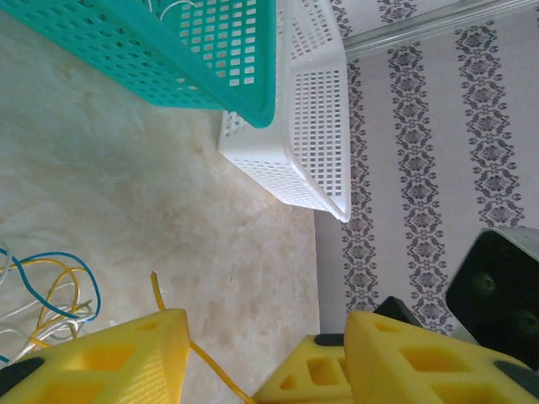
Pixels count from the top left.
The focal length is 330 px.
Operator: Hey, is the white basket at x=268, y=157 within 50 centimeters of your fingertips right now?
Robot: yes
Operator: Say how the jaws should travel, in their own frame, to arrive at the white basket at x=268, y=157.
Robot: right: 0.2 centimeters, down: 3.5 centimeters and forward: 26.1 centimeters
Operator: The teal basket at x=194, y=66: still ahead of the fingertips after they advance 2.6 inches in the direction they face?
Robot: yes
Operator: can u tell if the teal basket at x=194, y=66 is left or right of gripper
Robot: left
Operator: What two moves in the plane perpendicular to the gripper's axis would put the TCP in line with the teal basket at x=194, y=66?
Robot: left: 4.2 centimeters and up: 6.0 centimeters
